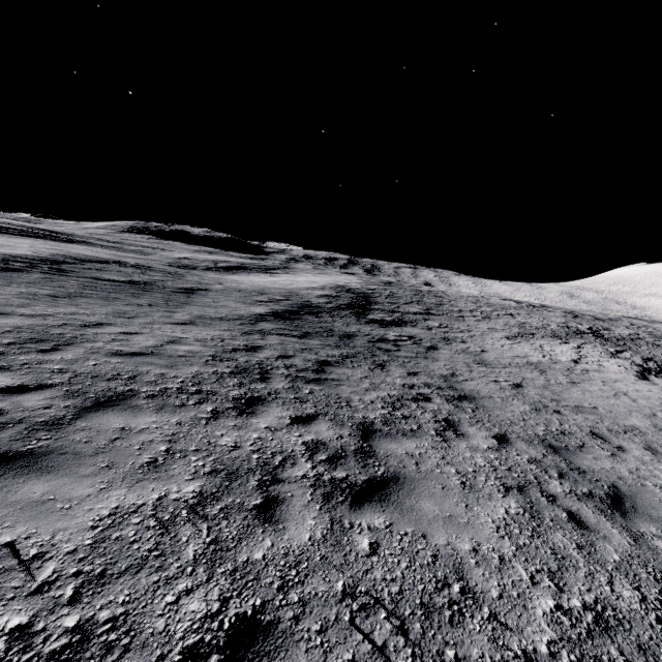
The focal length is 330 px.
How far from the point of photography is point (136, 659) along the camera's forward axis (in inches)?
78.2

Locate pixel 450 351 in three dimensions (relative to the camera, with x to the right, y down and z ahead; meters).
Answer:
(5.59, 0.94, 15.50)

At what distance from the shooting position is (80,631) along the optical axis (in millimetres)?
2061

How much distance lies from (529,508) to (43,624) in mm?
5101

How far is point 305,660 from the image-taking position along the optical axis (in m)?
2.17

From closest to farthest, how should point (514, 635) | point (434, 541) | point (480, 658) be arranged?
point (480, 658) < point (514, 635) < point (434, 541)

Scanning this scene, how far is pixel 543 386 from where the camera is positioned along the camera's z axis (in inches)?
474

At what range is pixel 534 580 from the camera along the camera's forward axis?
10.6 ft

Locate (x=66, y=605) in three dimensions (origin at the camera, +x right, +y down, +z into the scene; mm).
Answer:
(-1742, 1810, 2182)

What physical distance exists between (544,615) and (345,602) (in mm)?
1792

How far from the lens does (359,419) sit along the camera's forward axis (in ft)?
20.6

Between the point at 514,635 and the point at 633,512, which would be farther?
the point at 633,512

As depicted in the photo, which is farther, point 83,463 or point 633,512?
point 633,512

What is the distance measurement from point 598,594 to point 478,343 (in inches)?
630

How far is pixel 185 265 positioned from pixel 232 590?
3824cm

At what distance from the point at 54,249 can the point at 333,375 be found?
2462cm

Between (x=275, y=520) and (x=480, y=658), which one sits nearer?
(x=480, y=658)

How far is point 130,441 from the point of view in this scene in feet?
13.4

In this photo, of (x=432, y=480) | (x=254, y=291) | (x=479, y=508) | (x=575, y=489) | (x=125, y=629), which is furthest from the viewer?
(x=254, y=291)

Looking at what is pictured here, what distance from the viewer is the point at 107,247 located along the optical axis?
3759 cm

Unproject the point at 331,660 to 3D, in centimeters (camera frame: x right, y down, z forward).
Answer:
(0, 219, 220)

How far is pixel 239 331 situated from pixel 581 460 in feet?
33.2

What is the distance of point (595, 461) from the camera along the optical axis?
21.6 feet
